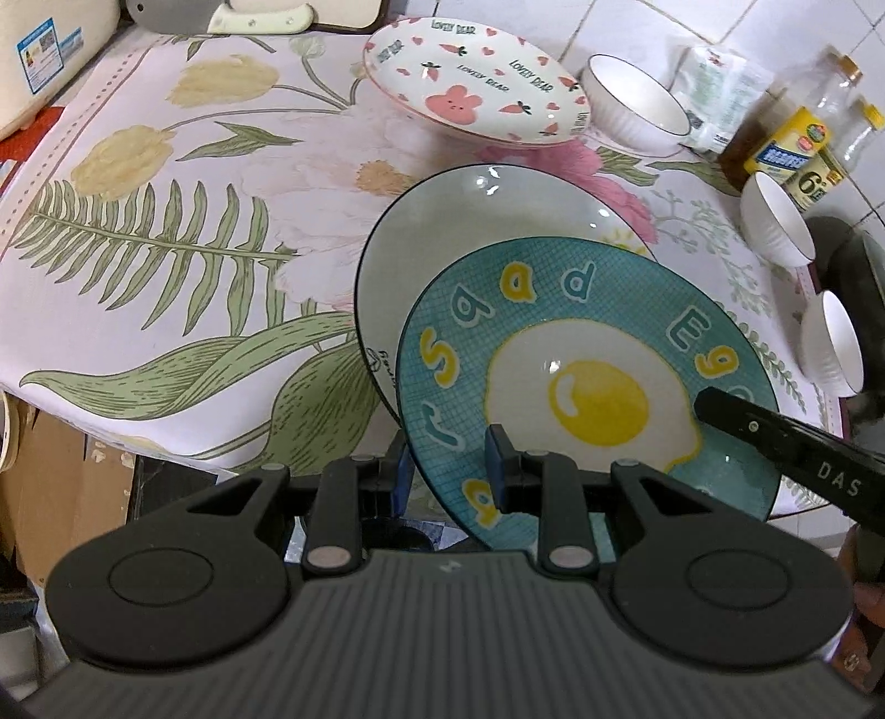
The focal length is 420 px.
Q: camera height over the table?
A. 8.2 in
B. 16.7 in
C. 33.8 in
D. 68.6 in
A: A.
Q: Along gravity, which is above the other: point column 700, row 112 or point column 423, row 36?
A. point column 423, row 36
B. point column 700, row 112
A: B.
